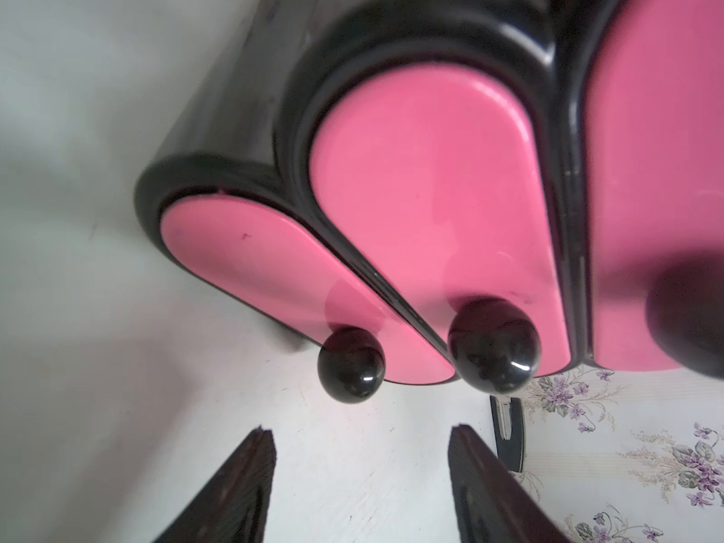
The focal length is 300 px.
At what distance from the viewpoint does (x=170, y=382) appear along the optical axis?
103 millimetres

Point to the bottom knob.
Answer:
(350, 364)

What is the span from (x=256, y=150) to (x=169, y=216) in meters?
0.033

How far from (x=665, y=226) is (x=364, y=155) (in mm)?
71

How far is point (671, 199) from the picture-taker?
0.207ft

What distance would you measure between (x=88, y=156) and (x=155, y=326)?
0.174ft

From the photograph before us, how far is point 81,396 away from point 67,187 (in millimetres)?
55

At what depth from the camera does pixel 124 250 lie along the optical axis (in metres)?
0.098

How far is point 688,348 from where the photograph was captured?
0.261 feet

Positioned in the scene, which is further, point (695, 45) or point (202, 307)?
point (202, 307)

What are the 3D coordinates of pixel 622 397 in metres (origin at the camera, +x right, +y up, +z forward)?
(0.451, -0.204, 0.523)

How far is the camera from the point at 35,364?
0.253 ft

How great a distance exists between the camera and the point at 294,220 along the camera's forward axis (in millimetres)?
81

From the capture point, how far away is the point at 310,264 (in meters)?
0.094

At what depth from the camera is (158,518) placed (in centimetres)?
9.3

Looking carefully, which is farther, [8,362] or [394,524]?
[394,524]

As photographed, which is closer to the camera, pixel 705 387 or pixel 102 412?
pixel 102 412

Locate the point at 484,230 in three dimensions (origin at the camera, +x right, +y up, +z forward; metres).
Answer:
(0.031, 0.010, 0.077)
